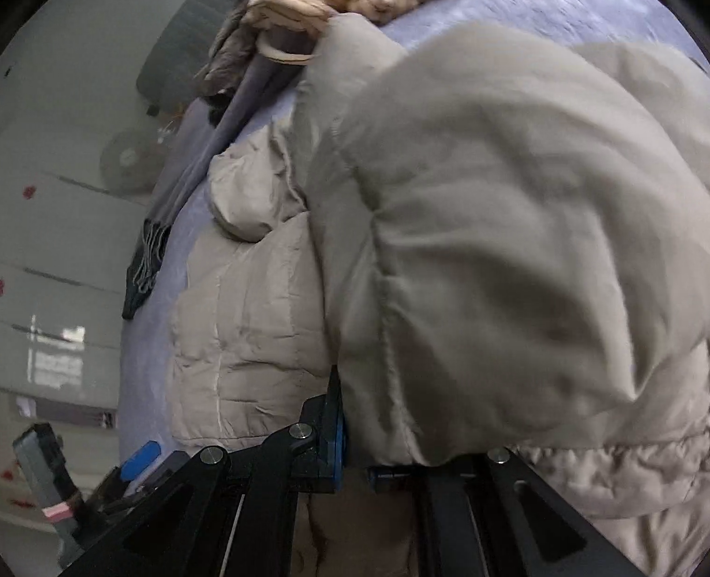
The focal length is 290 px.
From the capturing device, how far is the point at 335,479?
6.4cm

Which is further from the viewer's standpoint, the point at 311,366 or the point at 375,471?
the point at 311,366

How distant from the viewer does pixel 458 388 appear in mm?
64

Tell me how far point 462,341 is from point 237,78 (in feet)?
1.715

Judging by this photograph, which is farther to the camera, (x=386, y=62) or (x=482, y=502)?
(x=386, y=62)

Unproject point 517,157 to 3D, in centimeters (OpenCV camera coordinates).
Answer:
(4.4, -3.6, 6.5)

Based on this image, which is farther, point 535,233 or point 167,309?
point 167,309

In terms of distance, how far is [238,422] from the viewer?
0.570 feet

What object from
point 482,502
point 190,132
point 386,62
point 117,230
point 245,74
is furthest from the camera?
point 117,230

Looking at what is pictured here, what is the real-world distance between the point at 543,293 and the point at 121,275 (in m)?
2.266

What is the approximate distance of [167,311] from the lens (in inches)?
18.33

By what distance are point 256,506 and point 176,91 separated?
6.296 ft

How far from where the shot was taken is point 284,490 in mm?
55

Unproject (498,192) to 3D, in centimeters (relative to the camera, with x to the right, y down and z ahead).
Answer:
(3.7, -2.5, 6.6)

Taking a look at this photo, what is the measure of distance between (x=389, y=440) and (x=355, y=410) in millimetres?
18

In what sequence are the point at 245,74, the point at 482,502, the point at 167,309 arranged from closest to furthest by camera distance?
the point at 482,502 < the point at 245,74 < the point at 167,309

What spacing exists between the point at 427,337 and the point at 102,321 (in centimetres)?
205.3

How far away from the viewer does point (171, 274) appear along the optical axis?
0.511 meters

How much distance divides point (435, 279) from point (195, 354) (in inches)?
9.52

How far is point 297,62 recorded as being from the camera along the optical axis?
1.075ft

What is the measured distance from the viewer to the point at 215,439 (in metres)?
0.190

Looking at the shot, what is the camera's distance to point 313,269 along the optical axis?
0.153 m

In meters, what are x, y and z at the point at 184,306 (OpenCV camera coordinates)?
(-0.174, 0.016, 0.263)
